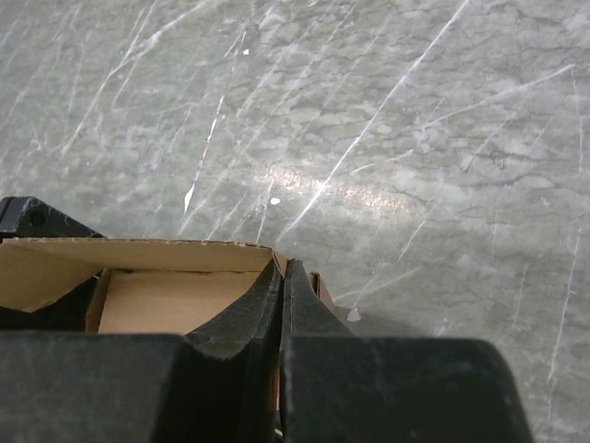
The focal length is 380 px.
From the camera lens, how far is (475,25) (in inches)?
10.13

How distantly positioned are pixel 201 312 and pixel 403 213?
0.15 m

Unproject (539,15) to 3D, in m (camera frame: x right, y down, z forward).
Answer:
(0.158, -0.133, 0.241)

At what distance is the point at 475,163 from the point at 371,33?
130 millimetres

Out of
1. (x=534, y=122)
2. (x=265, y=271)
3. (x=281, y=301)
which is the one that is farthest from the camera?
(x=534, y=122)

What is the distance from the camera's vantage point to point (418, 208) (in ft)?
0.83

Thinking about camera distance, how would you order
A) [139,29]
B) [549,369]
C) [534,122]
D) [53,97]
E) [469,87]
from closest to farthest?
[549,369] < [534,122] < [469,87] < [139,29] < [53,97]

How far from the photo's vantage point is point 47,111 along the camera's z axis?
0.45 meters

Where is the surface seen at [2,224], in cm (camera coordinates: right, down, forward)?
(-14.6, 0.1, 18.8)

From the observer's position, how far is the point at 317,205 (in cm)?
28.5

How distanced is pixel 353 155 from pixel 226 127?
12.2 centimetres

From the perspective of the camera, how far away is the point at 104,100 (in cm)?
40.9

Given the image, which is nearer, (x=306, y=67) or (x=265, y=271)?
(x=265, y=271)

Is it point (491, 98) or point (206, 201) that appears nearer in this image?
point (491, 98)

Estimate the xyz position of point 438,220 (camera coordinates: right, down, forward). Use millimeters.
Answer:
(94, -1, 247)

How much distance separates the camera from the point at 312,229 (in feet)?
0.93

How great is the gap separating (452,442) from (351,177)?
25.5 cm

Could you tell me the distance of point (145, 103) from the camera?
1.251 feet

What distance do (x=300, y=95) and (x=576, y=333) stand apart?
0.24 meters

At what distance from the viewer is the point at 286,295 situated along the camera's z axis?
10.5cm

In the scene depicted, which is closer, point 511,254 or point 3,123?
point 511,254

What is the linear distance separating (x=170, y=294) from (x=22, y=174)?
1.268ft

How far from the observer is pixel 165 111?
14.46 inches
